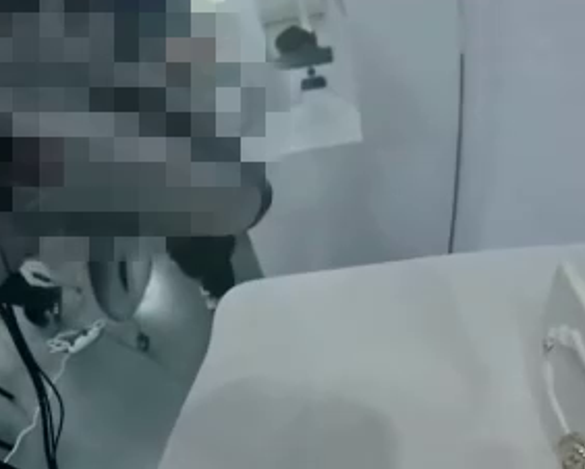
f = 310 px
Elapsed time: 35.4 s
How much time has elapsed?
35.4 seconds

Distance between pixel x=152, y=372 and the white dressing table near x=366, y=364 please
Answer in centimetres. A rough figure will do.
139

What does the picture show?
It shows a pale tabletop with a rounded corner beside a light wall, with cables at the lower left and a pixelated area at the upper left.

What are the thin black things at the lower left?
They are black cables.

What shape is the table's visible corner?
The table's corner is rounded.

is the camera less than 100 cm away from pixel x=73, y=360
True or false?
False

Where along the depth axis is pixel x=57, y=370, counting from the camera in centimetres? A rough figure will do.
140

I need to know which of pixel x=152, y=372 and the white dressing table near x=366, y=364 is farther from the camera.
pixel x=152, y=372

